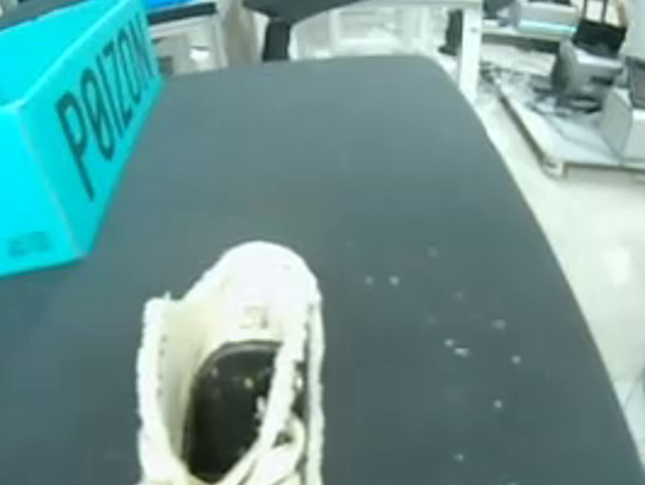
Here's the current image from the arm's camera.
So how far is pixel column 578, row 191 from pixel column 556, row 198? In inches, please. Say it as you would aloud. five inches
So how far is pixel column 69, row 28 from pixel column 502, row 205? In inches, please. Say it as you would aloud. twenty-four inches
So how far is pixel column 410, row 232 from pixel column 327, row 361? In inches, please. Say it as you would aloud. six inches
which one is more distant pixel column 556, row 198 or pixel column 410, row 232 pixel column 556, row 198
Between pixel column 327, row 361 and pixel column 69, row 28, which is nearer the lens? pixel column 327, row 361
